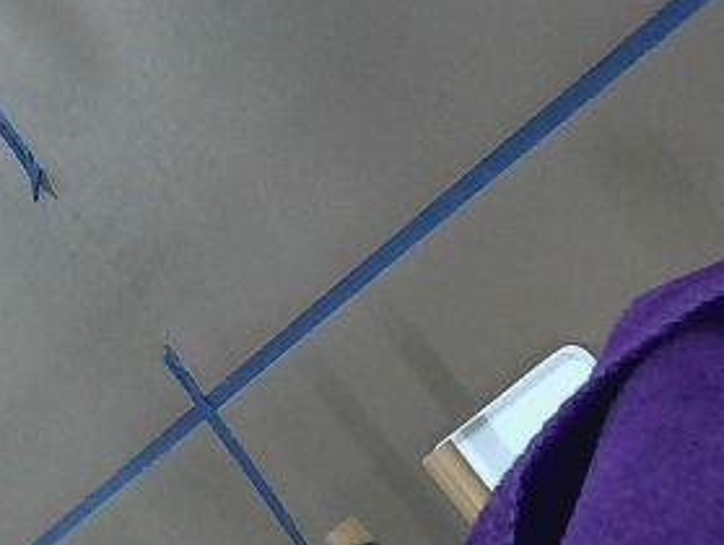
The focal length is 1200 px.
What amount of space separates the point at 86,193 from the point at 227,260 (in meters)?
0.100

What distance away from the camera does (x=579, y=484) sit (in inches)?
8.79

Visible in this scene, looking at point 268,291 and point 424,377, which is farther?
point 268,291

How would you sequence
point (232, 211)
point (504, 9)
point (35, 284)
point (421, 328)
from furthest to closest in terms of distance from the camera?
point (35, 284) → point (232, 211) → point (421, 328) → point (504, 9)

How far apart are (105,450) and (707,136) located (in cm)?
43.2

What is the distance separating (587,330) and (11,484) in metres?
0.451

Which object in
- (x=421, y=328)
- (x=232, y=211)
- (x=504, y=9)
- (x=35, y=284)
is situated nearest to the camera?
(x=504, y=9)

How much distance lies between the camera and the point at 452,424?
1.971 feet

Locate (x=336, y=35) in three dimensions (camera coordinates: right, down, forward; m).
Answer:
(-0.012, -0.109, 0.573)

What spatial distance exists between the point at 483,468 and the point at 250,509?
16.9 centimetres

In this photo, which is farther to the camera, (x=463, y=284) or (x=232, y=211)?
(x=232, y=211)

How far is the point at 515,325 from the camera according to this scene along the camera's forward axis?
0.565 meters

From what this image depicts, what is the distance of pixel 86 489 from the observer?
2.538ft

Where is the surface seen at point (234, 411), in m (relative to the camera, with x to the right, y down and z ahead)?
(-0.072, 0.079, 0.680)

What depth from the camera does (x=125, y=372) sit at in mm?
720

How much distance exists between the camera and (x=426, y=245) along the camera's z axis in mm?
579

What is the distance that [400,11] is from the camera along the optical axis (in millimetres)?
551

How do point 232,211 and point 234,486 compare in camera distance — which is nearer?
point 232,211

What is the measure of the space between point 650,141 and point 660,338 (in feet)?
1.002

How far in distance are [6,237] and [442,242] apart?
0.303 metres

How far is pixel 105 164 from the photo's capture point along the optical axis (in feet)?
2.227

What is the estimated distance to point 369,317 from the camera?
0.610 metres

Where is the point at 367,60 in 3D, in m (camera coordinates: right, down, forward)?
(0.003, -0.097, 0.568)
